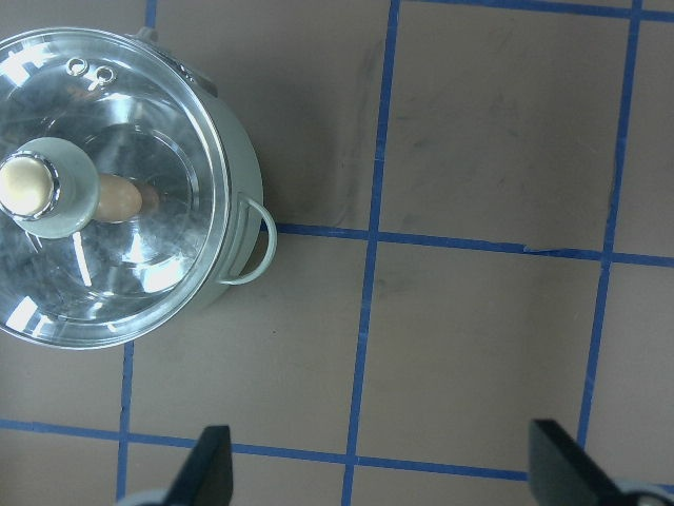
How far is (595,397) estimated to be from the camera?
0.499 meters

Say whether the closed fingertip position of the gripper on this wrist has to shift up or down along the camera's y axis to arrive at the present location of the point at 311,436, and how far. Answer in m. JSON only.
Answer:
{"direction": "down", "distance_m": 0.137}

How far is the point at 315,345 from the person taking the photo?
0.504m

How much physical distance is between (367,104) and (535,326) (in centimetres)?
28.1

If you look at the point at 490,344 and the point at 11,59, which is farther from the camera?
the point at 490,344

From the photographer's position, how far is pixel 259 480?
517mm

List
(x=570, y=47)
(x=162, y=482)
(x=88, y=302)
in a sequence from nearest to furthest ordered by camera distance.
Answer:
1. (x=88, y=302)
2. (x=570, y=47)
3. (x=162, y=482)

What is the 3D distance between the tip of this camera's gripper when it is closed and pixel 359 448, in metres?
0.382

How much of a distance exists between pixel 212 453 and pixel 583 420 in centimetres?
48.6

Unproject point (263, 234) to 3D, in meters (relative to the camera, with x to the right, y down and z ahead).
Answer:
(-0.081, -0.016, 0.495)

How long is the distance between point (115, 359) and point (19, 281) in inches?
5.72

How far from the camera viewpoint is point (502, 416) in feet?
1.653

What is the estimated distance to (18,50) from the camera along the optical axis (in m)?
0.358

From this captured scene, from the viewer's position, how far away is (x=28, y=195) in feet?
0.994

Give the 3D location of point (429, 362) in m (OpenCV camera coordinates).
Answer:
(0.088, 0.116, 0.502)

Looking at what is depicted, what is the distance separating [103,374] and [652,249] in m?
0.579

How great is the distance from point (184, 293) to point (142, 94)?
0.173 m

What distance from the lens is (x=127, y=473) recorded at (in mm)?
521

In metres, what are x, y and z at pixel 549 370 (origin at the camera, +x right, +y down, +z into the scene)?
(0.211, 0.124, 0.499)

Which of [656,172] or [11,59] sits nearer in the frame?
[11,59]

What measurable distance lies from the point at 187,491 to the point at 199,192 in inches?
14.05

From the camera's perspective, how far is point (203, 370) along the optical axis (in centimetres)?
51.0

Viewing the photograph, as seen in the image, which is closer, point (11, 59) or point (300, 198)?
point (11, 59)

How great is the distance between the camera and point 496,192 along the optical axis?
486mm

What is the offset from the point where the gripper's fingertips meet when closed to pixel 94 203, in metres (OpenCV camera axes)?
(-0.182, -0.092, 0.174)

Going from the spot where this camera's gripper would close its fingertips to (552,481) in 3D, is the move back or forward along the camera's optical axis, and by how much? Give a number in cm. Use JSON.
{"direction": "back", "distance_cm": 3.0}

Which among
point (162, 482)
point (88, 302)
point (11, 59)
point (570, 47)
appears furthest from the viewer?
point (162, 482)
